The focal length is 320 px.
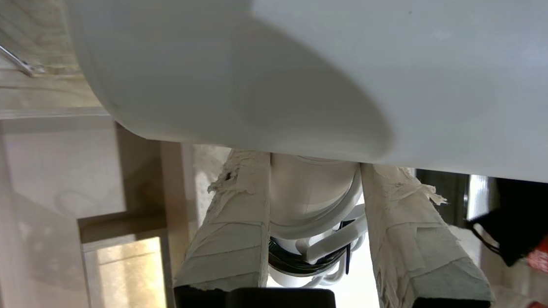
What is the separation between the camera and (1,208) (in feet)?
2.27

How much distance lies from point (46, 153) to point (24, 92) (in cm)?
31.3

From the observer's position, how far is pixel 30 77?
2.959 feet

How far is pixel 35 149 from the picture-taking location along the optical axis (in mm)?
707

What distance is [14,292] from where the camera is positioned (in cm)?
70.2

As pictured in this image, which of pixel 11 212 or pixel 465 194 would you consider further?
pixel 11 212

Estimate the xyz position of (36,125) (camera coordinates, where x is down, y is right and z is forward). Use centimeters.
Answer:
(-6.2, -51.1, 70.2)

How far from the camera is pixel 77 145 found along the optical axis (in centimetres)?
74.1

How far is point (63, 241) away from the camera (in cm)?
75.0

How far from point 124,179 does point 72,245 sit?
0.19 m

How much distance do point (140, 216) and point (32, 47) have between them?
0.56 metres

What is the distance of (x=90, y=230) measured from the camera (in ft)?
2.35

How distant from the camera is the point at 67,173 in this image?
2.427ft

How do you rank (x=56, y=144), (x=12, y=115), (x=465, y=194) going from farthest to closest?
1. (x=56, y=144)
2. (x=12, y=115)
3. (x=465, y=194)

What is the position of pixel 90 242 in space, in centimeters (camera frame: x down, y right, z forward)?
(18.2, -37.6, 66.3)

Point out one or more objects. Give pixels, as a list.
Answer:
- white plastic hair dryer (316, 68)

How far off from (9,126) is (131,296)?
52.2 cm

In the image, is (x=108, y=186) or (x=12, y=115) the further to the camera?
(x=108, y=186)
